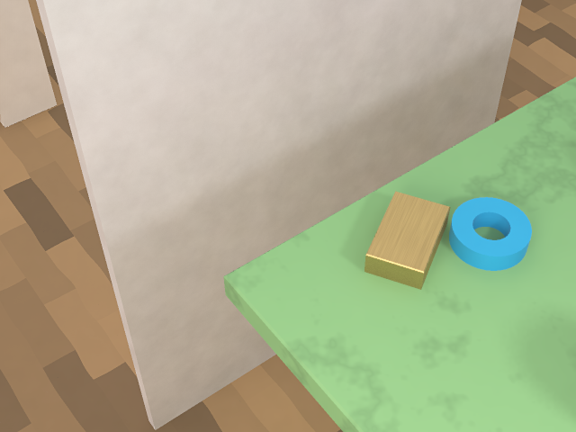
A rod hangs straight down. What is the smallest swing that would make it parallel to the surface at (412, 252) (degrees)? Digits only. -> 90
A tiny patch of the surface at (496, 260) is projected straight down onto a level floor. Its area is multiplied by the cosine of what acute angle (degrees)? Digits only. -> 88
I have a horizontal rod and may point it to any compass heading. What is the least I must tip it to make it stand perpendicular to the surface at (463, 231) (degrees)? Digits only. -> 90
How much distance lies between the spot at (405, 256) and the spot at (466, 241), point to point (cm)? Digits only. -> 6
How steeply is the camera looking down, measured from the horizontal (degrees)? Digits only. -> 48
